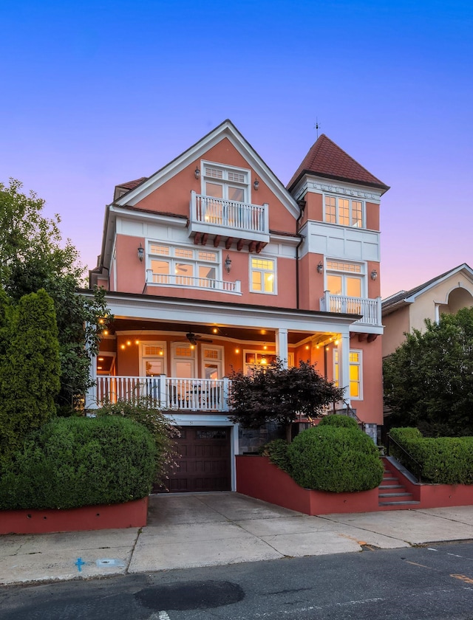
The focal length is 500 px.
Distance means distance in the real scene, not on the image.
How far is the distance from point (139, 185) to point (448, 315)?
12.1 meters

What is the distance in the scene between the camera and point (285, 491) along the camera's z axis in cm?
1241

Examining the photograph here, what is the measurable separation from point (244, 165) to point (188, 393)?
9759 millimetres

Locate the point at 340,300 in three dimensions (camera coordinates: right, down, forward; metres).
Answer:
(4.02, -0.36, 19.31)

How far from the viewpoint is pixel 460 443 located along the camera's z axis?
13.4 m

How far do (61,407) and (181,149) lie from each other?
42.8ft

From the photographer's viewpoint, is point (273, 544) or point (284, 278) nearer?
point (273, 544)

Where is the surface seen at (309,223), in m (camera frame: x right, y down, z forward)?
(2.91, -3.47, 19.91)

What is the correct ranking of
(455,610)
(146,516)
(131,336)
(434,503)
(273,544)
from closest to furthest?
(455,610) < (273,544) < (146,516) < (434,503) < (131,336)

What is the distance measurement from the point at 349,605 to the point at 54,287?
950cm

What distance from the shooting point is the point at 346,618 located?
16.6ft

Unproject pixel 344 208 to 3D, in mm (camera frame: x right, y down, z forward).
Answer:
(4471, -4226, 20734)

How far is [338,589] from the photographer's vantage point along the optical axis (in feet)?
19.8

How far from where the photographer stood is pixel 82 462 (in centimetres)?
944

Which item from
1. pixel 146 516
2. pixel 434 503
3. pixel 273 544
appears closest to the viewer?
pixel 273 544

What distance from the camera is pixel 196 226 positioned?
1805 cm

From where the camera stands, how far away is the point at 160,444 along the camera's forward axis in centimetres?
1135

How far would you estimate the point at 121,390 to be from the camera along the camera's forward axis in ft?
49.7

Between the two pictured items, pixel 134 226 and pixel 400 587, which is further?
pixel 134 226

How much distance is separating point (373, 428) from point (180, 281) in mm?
9351

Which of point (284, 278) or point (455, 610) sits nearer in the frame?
point (455, 610)

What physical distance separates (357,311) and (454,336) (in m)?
3.78
